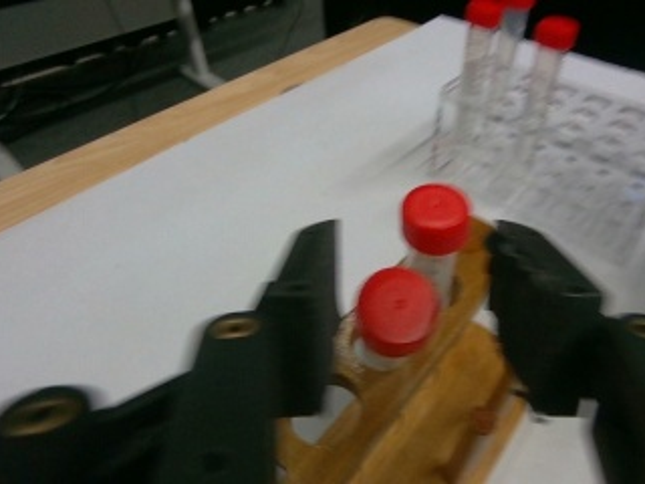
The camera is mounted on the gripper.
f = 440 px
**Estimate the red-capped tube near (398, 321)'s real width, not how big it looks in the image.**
approximately 0.019 m

